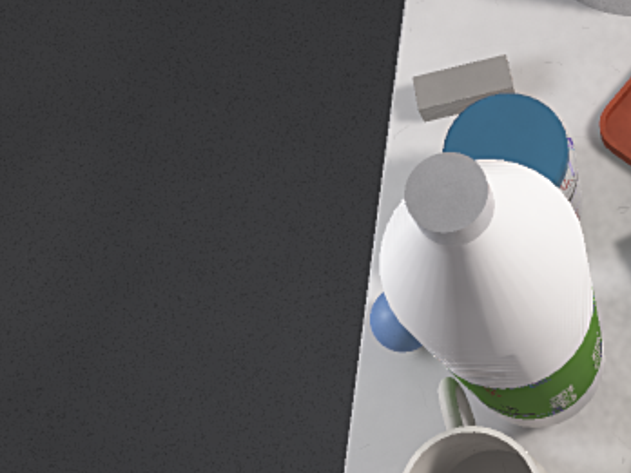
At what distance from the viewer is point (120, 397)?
4.876ft

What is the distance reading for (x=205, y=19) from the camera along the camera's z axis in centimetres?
164.7

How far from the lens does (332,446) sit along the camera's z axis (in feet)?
4.48

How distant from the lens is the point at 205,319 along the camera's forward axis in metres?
1.48

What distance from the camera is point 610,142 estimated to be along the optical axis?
64.0 centimetres

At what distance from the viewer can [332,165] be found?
1497 millimetres
